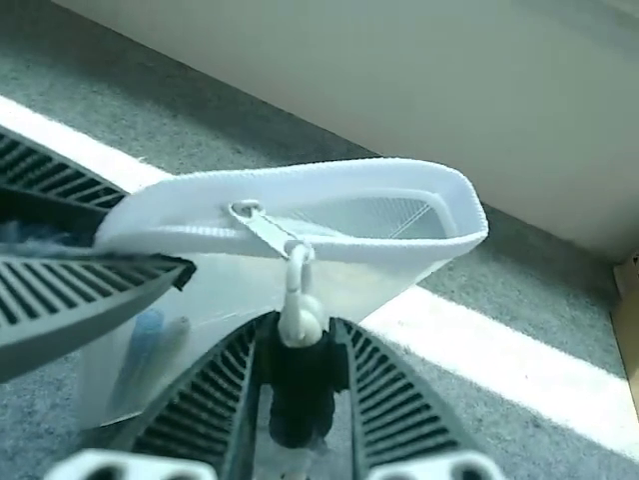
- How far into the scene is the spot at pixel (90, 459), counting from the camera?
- 2.8 in
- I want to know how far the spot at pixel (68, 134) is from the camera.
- 16.1 in
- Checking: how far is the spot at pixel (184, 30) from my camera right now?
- 20.5 in
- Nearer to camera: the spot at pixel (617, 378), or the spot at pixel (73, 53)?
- the spot at pixel (617, 378)
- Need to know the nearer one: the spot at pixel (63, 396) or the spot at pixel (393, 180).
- the spot at pixel (393, 180)
